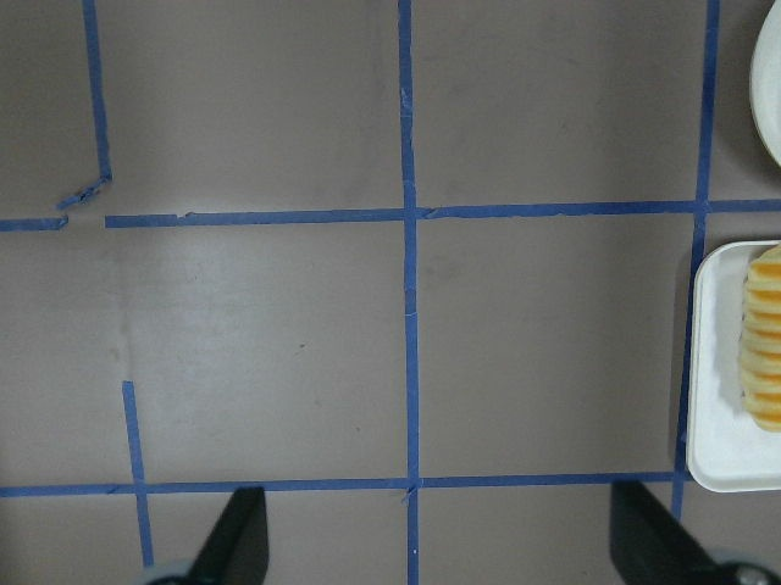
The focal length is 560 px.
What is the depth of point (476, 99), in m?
0.448
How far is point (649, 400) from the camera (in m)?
0.495
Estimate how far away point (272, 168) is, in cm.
45.7
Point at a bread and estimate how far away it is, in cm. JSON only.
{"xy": [760, 338], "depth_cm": 45.2}
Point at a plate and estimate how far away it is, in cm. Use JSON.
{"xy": [734, 456], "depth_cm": 50.3}
